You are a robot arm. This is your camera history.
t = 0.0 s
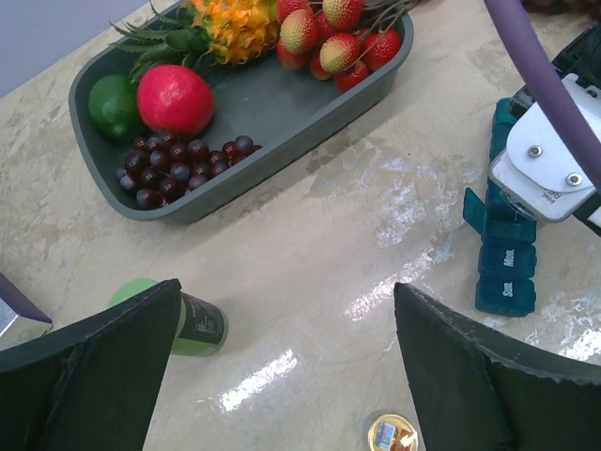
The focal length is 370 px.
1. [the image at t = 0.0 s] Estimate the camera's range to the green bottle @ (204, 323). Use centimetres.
29.7 centimetres
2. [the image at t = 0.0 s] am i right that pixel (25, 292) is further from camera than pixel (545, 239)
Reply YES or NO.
YES
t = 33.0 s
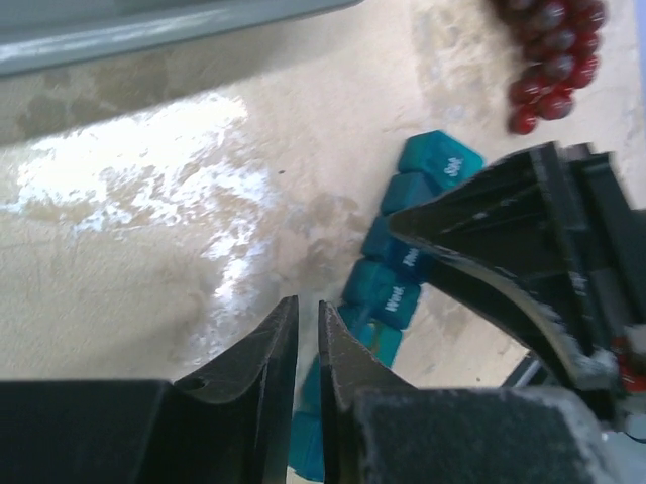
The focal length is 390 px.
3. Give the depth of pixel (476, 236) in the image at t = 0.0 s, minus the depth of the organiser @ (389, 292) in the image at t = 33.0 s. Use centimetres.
11.2 centimetres
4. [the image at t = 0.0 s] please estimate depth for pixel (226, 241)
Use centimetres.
37.6 centimetres
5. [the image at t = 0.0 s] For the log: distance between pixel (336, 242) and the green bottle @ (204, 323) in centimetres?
14.0 centimetres
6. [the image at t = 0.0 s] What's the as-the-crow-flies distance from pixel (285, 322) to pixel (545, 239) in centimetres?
24.0 centimetres
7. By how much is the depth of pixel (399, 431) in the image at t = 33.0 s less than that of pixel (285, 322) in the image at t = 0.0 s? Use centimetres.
30.3 centimetres
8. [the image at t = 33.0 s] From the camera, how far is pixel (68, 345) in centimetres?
15.0 centimetres
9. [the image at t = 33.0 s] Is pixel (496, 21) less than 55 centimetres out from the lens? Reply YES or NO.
YES
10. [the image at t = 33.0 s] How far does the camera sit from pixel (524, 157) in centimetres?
17.3 centimetres
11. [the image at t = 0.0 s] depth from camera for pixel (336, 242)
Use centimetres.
35.3 centimetres
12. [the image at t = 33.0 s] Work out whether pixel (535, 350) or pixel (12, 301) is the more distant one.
pixel (535, 350)
